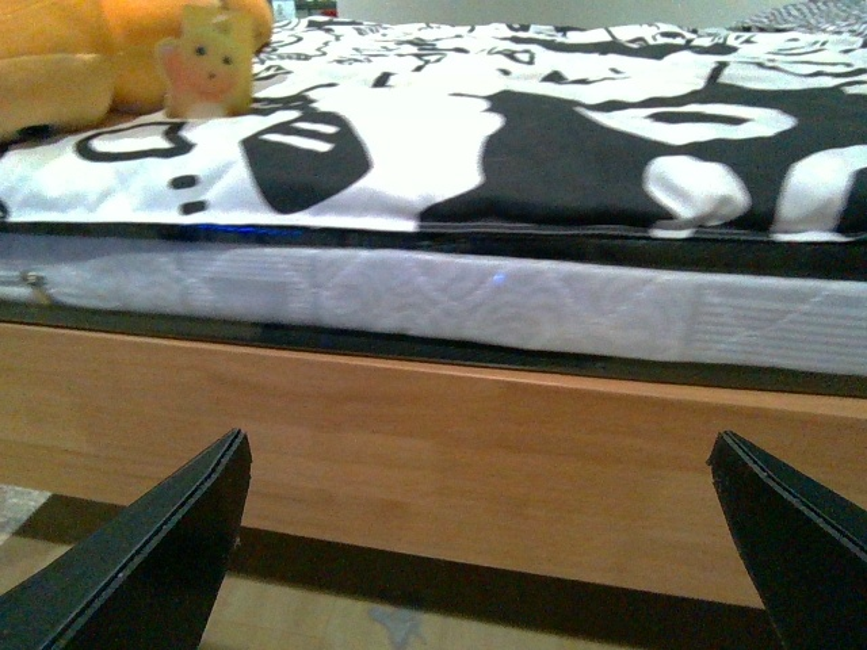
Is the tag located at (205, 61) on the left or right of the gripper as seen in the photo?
left
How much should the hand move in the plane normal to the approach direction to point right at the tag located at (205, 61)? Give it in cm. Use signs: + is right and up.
(-14.6, 4.9)
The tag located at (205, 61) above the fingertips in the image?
yes
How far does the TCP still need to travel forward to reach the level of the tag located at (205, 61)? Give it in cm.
28.2
